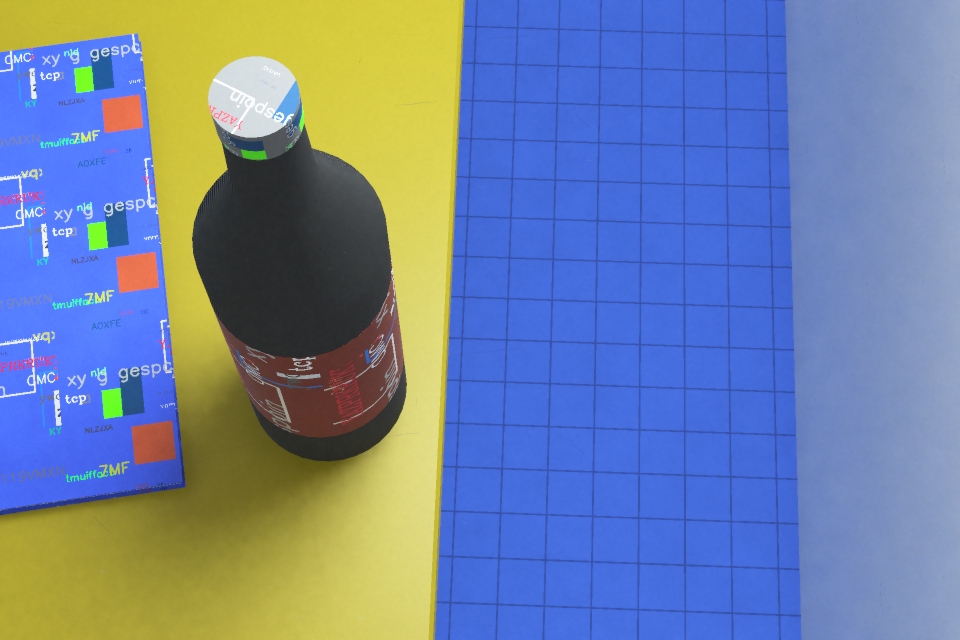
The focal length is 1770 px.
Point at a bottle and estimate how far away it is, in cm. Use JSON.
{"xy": [299, 272], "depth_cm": 65.8}
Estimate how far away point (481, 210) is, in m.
1.94
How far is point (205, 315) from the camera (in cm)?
87.8
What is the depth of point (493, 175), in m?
1.95
